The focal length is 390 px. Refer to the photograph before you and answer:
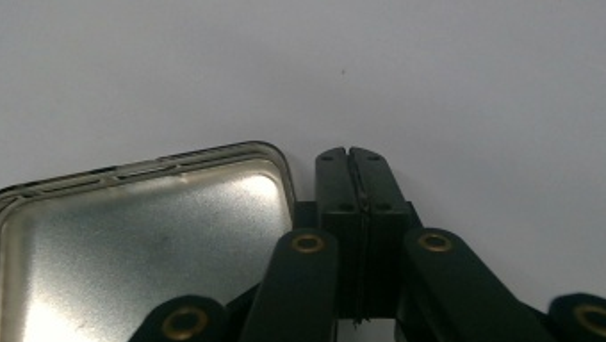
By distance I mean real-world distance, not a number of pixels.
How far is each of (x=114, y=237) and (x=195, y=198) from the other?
0.076 ft

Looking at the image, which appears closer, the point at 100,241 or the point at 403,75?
the point at 100,241

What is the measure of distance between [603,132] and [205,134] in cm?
13.0

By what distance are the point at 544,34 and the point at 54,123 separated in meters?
0.170

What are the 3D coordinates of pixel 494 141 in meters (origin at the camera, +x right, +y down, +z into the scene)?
(0.062, -0.010, 0.122)

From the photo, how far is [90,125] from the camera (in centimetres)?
11.8

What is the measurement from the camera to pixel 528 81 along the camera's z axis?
0.430ft

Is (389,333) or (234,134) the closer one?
(389,333)

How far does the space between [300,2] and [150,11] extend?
2.08 inches

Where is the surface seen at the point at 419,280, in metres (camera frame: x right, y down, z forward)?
(0.018, 0.017, 0.061)

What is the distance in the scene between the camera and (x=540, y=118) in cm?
12.6

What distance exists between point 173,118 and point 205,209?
31 millimetres

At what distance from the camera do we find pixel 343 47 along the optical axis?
133 millimetres

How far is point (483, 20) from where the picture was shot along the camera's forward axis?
0.140 metres

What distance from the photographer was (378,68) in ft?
0.427

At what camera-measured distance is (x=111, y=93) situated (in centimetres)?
12.2

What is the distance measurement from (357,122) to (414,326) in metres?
0.069

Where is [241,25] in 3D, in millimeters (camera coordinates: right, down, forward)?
(-21, -51, 134)

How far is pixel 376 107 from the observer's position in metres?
0.125

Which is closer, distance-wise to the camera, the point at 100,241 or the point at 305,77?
the point at 100,241

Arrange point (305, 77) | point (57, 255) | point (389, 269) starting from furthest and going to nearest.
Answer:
point (305, 77), point (57, 255), point (389, 269)

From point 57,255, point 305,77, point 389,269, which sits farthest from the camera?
point 305,77

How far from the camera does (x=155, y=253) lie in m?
0.105
